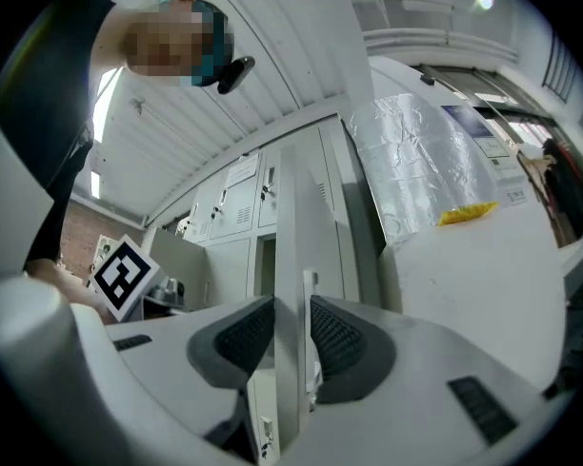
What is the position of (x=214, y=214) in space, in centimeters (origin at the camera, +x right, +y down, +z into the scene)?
(-37.9, -9.0, 65.7)

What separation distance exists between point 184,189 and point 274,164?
99.26 inches

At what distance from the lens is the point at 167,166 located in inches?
73.86

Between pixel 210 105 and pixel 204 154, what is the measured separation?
80.7cm

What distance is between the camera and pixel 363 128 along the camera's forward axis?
448mm

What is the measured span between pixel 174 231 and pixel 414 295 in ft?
13.151

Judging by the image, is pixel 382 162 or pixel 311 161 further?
pixel 311 161

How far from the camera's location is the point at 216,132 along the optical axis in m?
1.490

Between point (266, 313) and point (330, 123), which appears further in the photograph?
point (330, 123)

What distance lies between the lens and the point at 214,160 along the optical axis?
185.3 centimetres

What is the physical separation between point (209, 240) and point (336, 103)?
5.349 feet

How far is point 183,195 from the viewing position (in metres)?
2.289

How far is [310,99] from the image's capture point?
1176 millimetres

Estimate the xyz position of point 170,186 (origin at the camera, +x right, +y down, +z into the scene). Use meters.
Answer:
(-2.526, -0.938, 2.374)

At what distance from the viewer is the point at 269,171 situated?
56.4 cm

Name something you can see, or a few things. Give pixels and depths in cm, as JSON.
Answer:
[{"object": "open locker door", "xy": [290, 228], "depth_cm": 12.0}]

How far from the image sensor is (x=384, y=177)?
36.1 centimetres

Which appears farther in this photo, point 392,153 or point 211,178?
point 211,178
